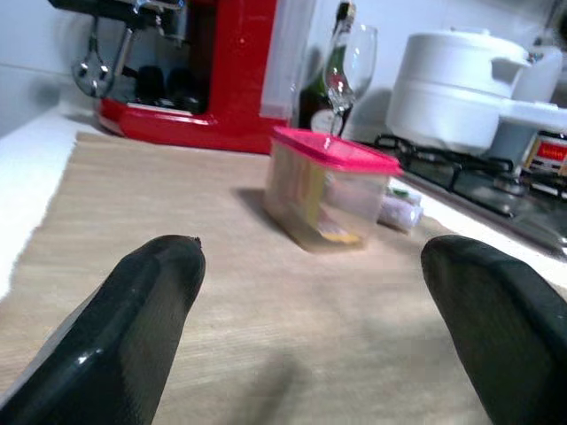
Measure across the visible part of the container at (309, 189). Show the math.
Physical size ~ 9.0 cm
Endpoints: (268, 175), (379, 213)
Size in the image = sqrt((379 - 268)**2 + (213 - 175)**2) = 117 px
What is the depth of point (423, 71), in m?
0.569
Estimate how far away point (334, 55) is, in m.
0.596
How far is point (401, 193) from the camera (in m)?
0.312
